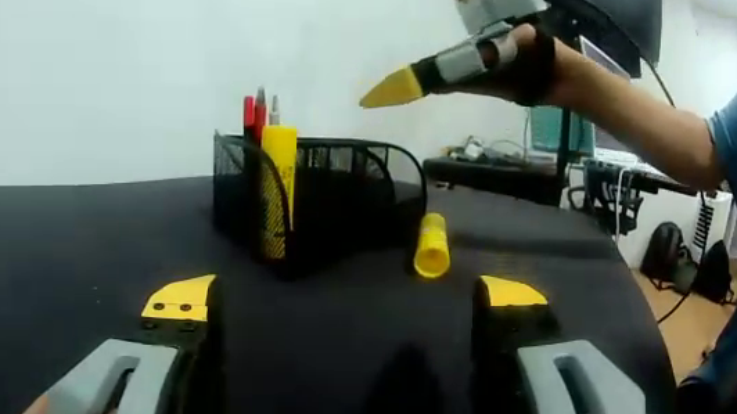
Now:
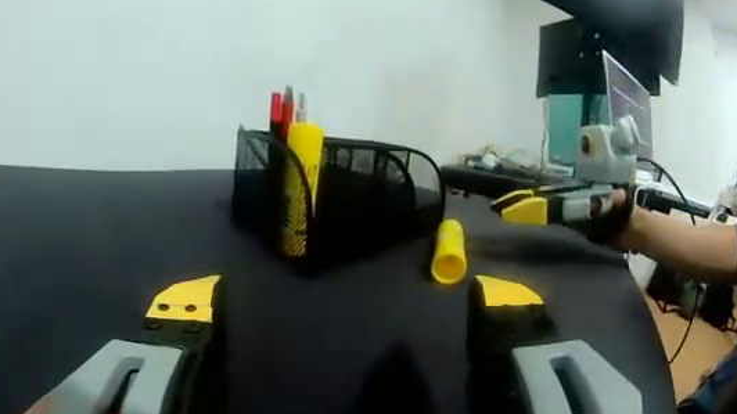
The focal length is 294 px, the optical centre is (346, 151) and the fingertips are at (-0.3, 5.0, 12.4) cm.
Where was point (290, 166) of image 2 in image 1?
[265, 170]
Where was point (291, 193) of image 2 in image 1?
[268, 195]
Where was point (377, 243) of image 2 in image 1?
[359, 240]
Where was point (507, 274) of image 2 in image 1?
[499, 269]
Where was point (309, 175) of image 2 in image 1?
[284, 177]
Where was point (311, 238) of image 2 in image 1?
[289, 241]
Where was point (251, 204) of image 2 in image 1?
[230, 209]
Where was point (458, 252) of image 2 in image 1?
[440, 246]
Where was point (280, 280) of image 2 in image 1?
[264, 283]
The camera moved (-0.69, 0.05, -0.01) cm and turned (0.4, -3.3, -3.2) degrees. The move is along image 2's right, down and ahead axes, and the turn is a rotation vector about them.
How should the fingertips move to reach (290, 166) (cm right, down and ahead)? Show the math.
In image 1: (265, 170)
Lens distortion: small
Corrected for the turn = (265, 170) rotated by (-0.4, 3.3, 3.2) degrees = (282, 168)
Disparity in x = 282 - 290 = -8 px, too small to triangulate
Estimated depth: about 23.3 cm
Right of the camera: about -4.6 cm
Down from the camera: about 1.2 cm
Offset = (right, down, depth) - fingertips = (-4.6, 1.2, 23.3) - (-0.3, 5.0, 12.4) = (-4.3, -3.8, 10.9) cm
Would closing now pinch that exact spot? no
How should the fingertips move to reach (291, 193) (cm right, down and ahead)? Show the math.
In image 1: (268, 195)
Lens distortion: small
Corrected for the turn = (268, 195) rotated by (-0.4, 3.3, 3.2) degrees = (283, 193)
Disparity in x = 283 - 291 = -8 px, too small to triangulate
Estimated depth: about 23.6 cm
Right of the camera = (x - centre x) * depth / focal length = (291 - 346) * 23.6 / 294 = -4.4 cm
Down from the camera = (y - centre y) * depth / focal length = (193 - 151) * 23.6 / 294 = 3.4 cm
Offset = (right, down, depth) - fingertips = (-4.4, 3.4, 23.6) - (-0.3, 5.0, 12.4) = (-4.1, -1.6, 11.2) cm
Would closing now pinch that exact spot? no
